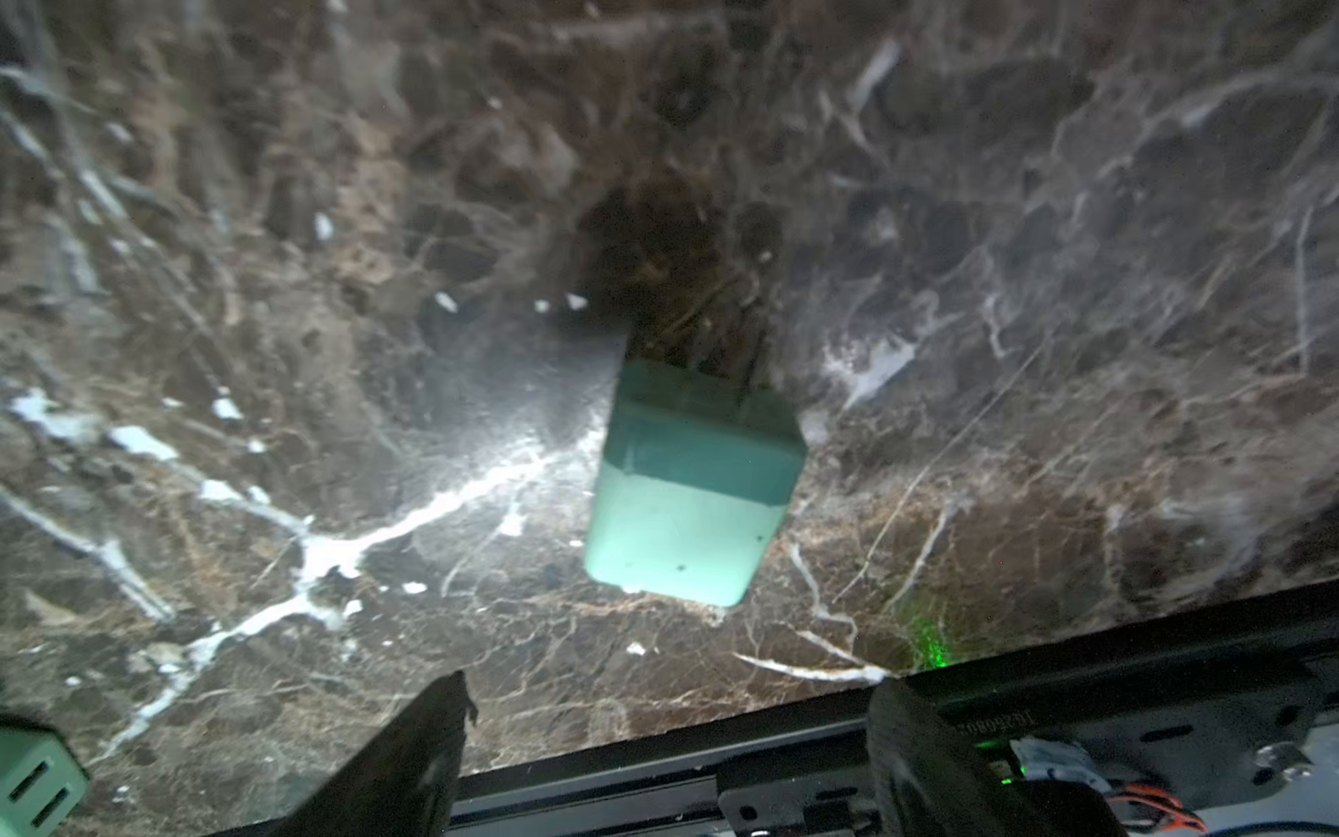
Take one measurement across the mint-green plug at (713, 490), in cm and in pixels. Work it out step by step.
Real span: about 4.0 cm
Opposite edges: (599, 467), (787, 506)
Span in pixels = sqrt((787 - 599)^2 + (506 - 467)^2) = 192 px
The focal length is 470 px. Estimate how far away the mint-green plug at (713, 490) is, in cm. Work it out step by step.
Depth = focal length * real span / span in pixels = 470 * 4.0 / 192 = 9.8 cm
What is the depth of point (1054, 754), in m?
0.145
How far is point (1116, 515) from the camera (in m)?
0.131
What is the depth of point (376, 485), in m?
0.129
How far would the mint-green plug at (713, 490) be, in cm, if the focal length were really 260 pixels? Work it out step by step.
Depth = focal length * real span / span in pixels = 260 * 4.0 / 192 = 5.4 cm
